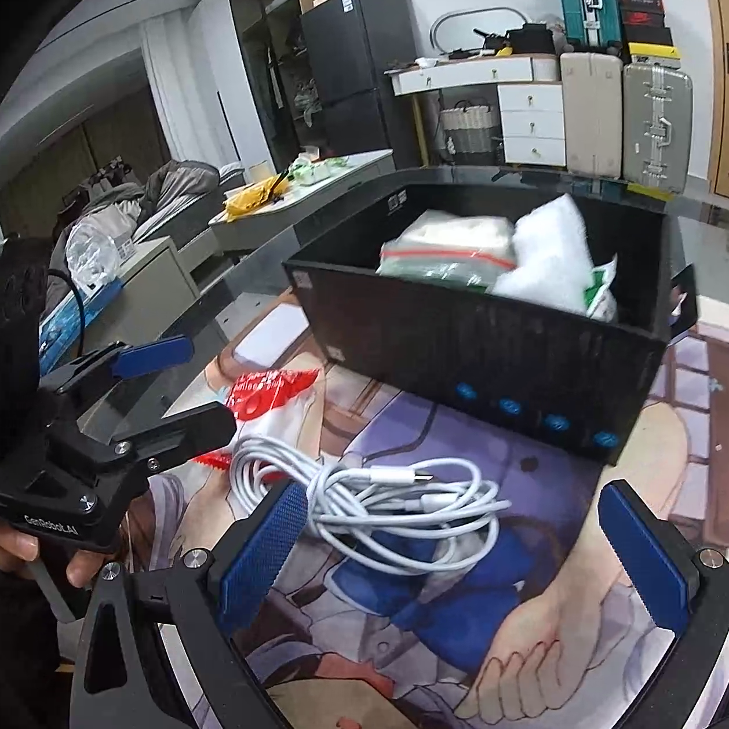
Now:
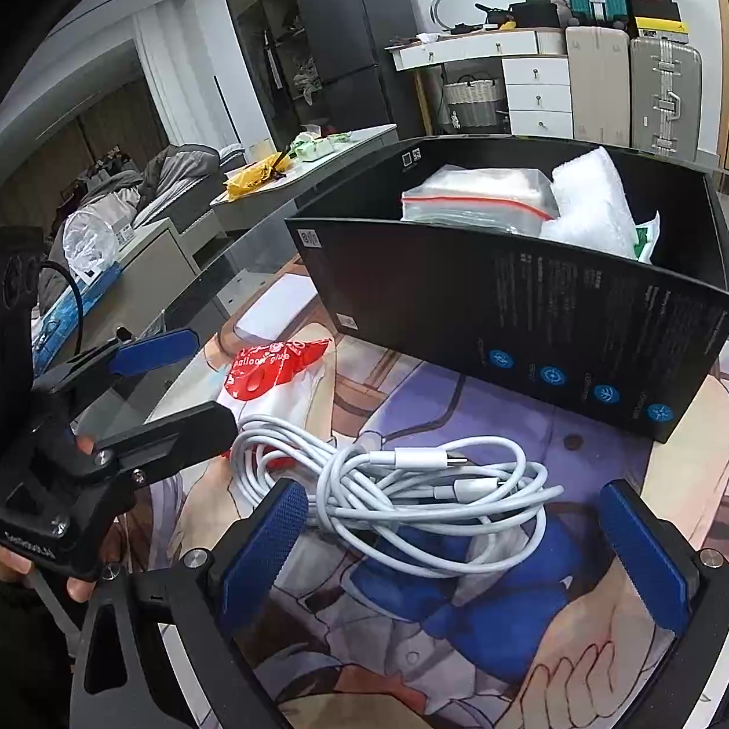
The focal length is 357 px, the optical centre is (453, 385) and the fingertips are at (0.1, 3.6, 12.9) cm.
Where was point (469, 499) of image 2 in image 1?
[432, 510]
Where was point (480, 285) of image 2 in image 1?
[445, 329]
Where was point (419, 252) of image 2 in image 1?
[394, 299]
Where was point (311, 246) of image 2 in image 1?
[303, 286]
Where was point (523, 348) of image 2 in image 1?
[484, 382]
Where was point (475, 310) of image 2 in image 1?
[442, 349]
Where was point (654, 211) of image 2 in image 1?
[613, 253]
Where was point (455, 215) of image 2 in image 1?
[425, 268]
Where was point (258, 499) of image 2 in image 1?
[254, 505]
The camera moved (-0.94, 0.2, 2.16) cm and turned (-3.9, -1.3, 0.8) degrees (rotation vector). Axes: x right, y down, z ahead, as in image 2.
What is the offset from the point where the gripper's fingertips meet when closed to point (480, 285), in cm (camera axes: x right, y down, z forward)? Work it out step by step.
Match in image 1: (445, 329)
Lens distortion: small
Corrected for the turn = (445, 329) rotated by (3.9, 1.3, -0.8) degrees = (452, 304)
Parallax in x = 452 - 480 = -28 px
Pixels from centre = 452 - 453 = -1 px
Depth = (focal length * move right - pixels from centre * move ahead) / parallax = (357 * (-0.94) - (-1) * 2.16) / (-28) = (-335.58 - (-2.16)) / (-28) = -333.42 / (-28) = 11.9 cm
Right of the camera = (x - centre x) * depth / focal length = (480 - 453) * 11.9 / 357 = 0.9 cm
Down from the camera = (y - centre y) * depth / focal length = (285 - 385) * 11.9 / 357 = -3.3 cm
From the fingertips = (right, down, depth) - fingertips = (0.9, -3.3, 11.9) - (0.1, 3.6, 12.9) = (0.8, -6.9, -1.0) cm
Is that point where the fingertips would close? no
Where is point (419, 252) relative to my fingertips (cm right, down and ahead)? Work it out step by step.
Match in image 1: (394, 299)
Lens distortion: too large to triangulate
Estimated depth ≈ 11.7 cm
Right of the camera ≈ -1.2 cm
Down from the camera ≈ -4.6 cm
From the fingertips = (right, down, depth) - fingertips = (-1.2, -4.6, 11.7) - (0.1, 3.6, 12.9) = (-1.3, -8.2, -1.2) cm
Is that point where the fingertips would close? no
